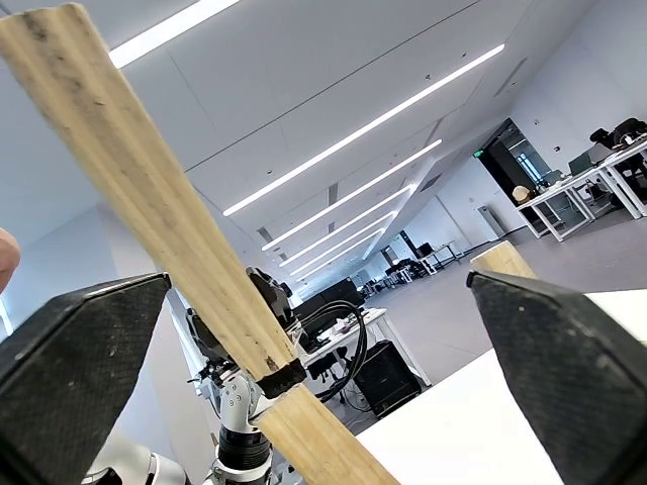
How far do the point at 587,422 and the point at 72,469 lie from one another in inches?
3.95

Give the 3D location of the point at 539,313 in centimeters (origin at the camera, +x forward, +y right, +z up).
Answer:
(6.5, 4.7, -1.1)

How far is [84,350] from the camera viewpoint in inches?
2.50

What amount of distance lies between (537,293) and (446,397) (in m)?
0.677

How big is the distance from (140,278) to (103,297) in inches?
0.59

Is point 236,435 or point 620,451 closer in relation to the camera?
point 620,451

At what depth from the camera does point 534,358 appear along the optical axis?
69 millimetres

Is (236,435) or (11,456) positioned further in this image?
(236,435)

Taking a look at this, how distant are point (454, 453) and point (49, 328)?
0.567 meters

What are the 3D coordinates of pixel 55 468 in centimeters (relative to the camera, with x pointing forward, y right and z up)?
(5.7, -5.0, -3.9)

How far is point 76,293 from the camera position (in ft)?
0.216

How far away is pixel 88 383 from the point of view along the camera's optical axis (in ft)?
0.212

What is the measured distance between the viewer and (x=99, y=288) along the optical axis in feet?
0.229

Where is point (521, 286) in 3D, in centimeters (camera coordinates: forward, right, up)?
(7.0, 4.6, -0.5)

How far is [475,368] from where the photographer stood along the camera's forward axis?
688 mm

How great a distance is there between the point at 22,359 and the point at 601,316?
4.22 inches

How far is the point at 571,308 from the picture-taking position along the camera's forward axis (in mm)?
60

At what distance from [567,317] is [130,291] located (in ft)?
0.315

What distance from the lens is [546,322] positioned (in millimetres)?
64

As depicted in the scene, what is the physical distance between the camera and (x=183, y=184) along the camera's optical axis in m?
0.153
